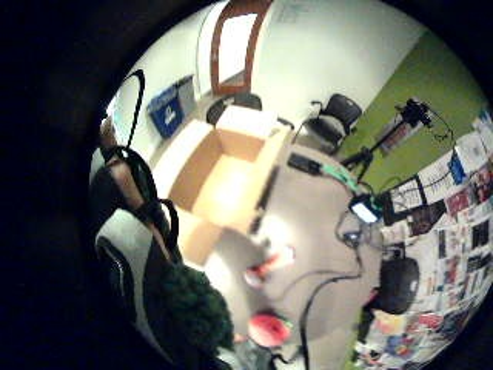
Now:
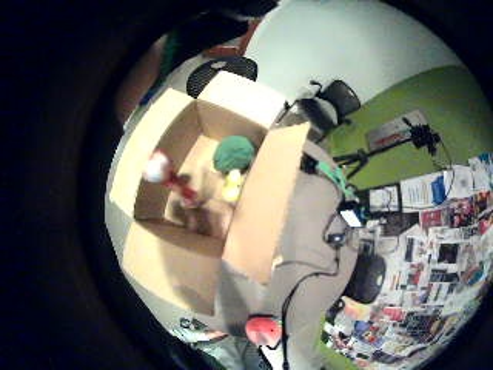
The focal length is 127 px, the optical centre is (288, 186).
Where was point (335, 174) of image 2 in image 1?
[342, 174]
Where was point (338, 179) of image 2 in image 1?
[345, 178]
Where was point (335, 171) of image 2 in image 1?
[341, 171]
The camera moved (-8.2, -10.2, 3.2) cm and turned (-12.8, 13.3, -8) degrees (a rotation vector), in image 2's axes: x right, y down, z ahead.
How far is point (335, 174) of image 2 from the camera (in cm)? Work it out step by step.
Match in image 1: (342, 174)
Lens distortion: small
With the camera's turn undone = (342, 174) rotated by (12.8, -13.3, 8) degrees = (314, 152)
Shift in y = 152 - 174 = -22 px
Pixels from centre = 152 - 186 = -34 px
Depth = (focal length × move down - pixels from centre × move ahead) / shift = (127 × (-10.2) - (-34) × 3.2) / (-22) = (-1295.4 - (-108.8)) / (-22) = -1186.6 / (-22) = 53.9 cm
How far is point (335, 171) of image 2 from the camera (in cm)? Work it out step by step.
Match in image 1: (341, 171)
Lens distortion: small
With the camera's turn undone = (341, 171) rotated by (12.8, -13.3, 8) degrees = (314, 149)
Shift in y = 149 - 171 = -22 px
Pixels from centre = 149 - 186 = -37 px
Depth = (focal length × move down - pixels from centre × move ahead) / shift = (127 × (-10.2) - (-37) × 3.2) / (-22) = (-1295.4 - (-118.4)) / (-22) = -1177 / (-22) = 53.5 cm
